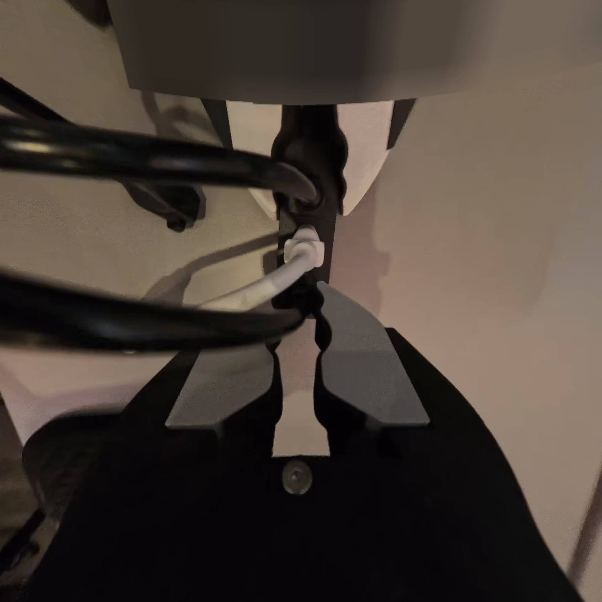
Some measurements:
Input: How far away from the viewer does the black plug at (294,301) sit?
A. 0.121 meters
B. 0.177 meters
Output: A.
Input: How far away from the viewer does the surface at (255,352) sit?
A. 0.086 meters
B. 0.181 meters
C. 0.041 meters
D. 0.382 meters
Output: A.
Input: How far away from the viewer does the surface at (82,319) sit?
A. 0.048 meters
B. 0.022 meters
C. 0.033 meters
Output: C.
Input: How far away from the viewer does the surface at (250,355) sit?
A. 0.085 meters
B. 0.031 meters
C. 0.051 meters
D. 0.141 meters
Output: A.
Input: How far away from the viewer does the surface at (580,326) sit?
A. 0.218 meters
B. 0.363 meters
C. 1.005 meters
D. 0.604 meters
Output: A.
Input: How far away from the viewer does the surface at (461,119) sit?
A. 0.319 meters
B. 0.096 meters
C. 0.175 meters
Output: C.
